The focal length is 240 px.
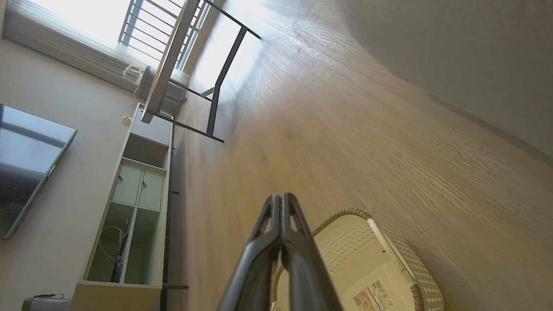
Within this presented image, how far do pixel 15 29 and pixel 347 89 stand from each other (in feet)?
10.995

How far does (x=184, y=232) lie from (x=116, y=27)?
2678mm

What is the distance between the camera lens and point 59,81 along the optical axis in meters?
2.291

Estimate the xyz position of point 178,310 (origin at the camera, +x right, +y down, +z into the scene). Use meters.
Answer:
(-0.523, 0.826, 1.268)

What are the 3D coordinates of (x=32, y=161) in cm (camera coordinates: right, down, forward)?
(-147.8, 3.5, 142.9)

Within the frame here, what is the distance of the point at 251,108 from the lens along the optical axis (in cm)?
135.2

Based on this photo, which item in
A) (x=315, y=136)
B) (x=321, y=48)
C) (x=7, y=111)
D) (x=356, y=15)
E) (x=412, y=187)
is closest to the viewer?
(x=356, y=15)

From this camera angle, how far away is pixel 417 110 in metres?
0.547

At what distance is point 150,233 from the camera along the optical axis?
5.187 feet

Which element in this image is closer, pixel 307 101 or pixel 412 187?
pixel 412 187

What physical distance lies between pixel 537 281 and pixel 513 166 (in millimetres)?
170

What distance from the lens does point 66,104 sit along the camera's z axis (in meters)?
2.106

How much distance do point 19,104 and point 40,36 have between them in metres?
1.085

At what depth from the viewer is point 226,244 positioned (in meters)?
1.075

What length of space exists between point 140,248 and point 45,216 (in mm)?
545

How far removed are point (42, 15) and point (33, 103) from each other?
1218 mm

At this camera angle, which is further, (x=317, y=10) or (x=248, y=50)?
(x=248, y=50)

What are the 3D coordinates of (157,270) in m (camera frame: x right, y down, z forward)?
(-0.621, 0.601, 1.248)

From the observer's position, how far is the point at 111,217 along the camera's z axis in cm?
145.7

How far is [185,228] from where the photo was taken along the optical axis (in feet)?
5.115

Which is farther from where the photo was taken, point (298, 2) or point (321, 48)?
point (298, 2)

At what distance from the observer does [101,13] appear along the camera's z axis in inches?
106.45

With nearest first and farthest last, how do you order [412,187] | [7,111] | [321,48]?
[412,187] < [321,48] < [7,111]
